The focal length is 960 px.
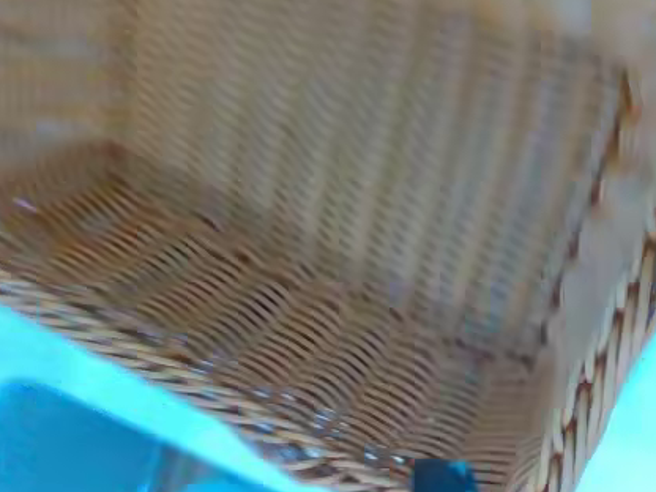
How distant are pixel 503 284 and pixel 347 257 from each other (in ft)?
0.26

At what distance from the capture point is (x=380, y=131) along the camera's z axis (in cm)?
45.6

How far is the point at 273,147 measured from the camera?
1.584 feet

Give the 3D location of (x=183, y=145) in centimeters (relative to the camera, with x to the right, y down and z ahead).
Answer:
(-7.6, -5.3, 50.4)

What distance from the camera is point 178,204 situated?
513 millimetres

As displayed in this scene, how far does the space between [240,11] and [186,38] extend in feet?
0.11

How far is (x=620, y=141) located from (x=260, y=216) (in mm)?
183

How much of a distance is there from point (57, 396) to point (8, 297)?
15.9cm

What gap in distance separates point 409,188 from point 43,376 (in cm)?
27.6

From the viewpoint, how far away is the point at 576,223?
423 mm

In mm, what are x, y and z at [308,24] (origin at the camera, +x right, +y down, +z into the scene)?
(-9, -106, 460)

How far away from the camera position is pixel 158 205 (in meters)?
0.51

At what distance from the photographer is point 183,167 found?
0.51 metres

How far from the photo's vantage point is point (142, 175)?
1.704ft

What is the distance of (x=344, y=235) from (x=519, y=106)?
108mm

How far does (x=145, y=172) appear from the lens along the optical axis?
1.698ft

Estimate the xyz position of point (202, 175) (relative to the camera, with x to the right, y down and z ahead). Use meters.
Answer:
(-0.066, -0.037, 0.503)

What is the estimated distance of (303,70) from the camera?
466 millimetres
